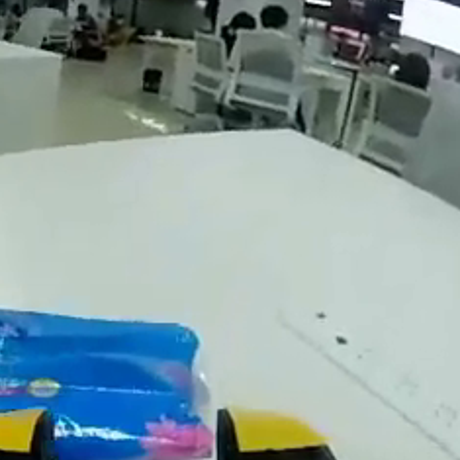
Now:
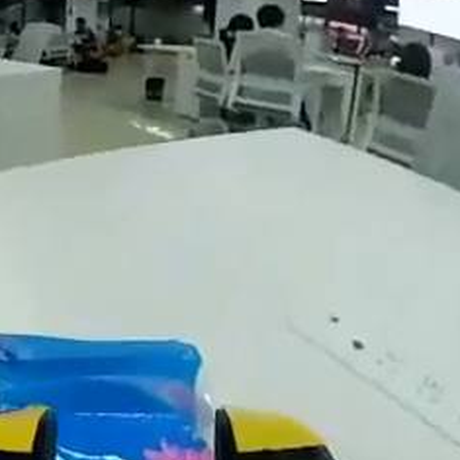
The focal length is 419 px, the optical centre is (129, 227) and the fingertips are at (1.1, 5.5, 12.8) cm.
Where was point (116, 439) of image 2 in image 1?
[117, 412]
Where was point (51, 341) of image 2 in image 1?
[60, 319]
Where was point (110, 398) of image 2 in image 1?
[111, 374]
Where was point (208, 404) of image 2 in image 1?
[204, 383]
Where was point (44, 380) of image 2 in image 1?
[51, 356]
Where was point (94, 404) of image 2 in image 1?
[97, 379]
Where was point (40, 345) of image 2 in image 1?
[48, 323]
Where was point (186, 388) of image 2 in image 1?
[184, 368]
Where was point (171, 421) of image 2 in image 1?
[169, 398]
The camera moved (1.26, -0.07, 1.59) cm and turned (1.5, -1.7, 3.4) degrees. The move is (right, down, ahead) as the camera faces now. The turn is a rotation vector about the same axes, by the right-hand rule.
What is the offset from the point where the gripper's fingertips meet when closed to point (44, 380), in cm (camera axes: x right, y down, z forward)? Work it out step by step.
Match in image 1: (51, 356)
Lens distortion: too large to triangulate
Depth by eye ≈ 19.1 cm
Right of the camera ≈ -4.2 cm
Down from the camera ≈ 7.5 cm
Offset = (right, down, depth) - fingertips = (-4.2, 7.5, 19.1) - (1.1, 5.5, 12.8) = (-5.3, 2.0, 6.3) cm
Is that point where the fingertips would close? no
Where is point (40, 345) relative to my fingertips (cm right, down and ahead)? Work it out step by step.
Match in image 1: (48, 323)
Lens distortion: too large to triangulate
Depth by eye ≈ 19.7 cm
Right of the camera ≈ -4.4 cm
Down from the camera ≈ 5.8 cm
Offset = (right, down, depth) - fingertips = (-4.4, 5.8, 19.7) - (1.1, 5.5, 12.8) = (-5.5, 0.3, 6.9) cm
Is that point where the fingertips would close? no
